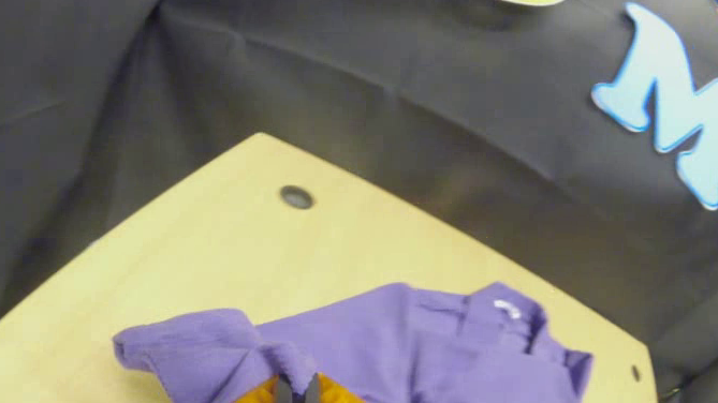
Could you estimate how far point (x=229, y=100) is from the camera?
a. 31 inches b. 55 inches c. 9 inches d. 17 inches
Answer: a. 31 inches
what is the distance from camera to point (x=179, y=120) minus the distance to point (x=556, y=65)
a. 27 inches b. 13 inches c. 55 inches
Answer: b. 13 inches
i need the depth for point (x=346, y=57)
a. 26 inches b. 46 inches c. 145 inches d. 82 inches
Answer: a. 26 inches
Could you estimate how far point (x=286, y=228) is from the camera?
a. 38 inches b. 19 inches
Answer: b. 19 inches
I need to know if point (x=390, y=113) is closer than 10 inches to the camera.
a. No b. Yes
Answer: a. No
Tell me the distance from the camera to point (x=493, y=230).
a. 91 inches b. 14 inches c. 26 inches d. 49 inches
Answer: c. 26 inches
